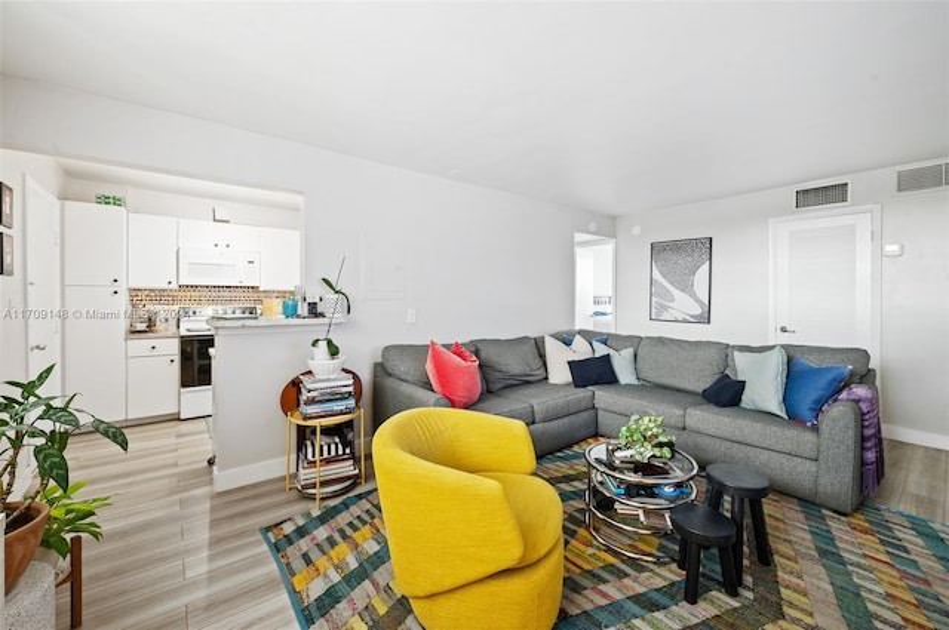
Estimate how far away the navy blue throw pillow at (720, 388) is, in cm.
314.6
